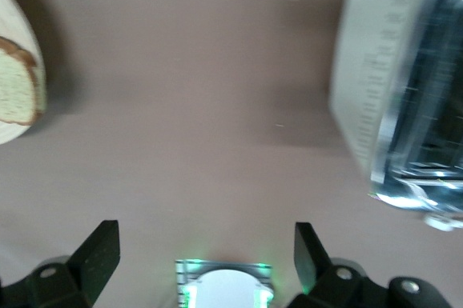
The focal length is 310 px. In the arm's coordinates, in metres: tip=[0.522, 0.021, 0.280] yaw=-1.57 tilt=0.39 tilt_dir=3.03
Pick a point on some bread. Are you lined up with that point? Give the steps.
Bread: at (5, 83)
Going straight down, the gripper lands at: (229, 58)
Error right in the image ≈ -0.296 m
Error up in the image ≈ -0.024 m
Image right, in the arm's axes = (cos(yaw), sin(yaw)) = (cos(-1.57), sin(-1.57)) = (0.001, -1.000)
Image up, in the arm's axes = (-sin(yaw), cos(yaw)) = (1.000, 0.001)
Move = error right × image right + error up × image up = -0.296 × (0.001, -1.000) + (-0.024) × (1.000, 0.001) = (-0.024, 0.296) m
New position = tip + move = (0.522, 0.021) + (-0.024, 0.296) = (0.498, 0.317) m
Length of the move = √((-0.024)² + 0.296²) = 0.297 m
Lined up (within 0.02 m)? 0.297 ≥ 0.02, so no
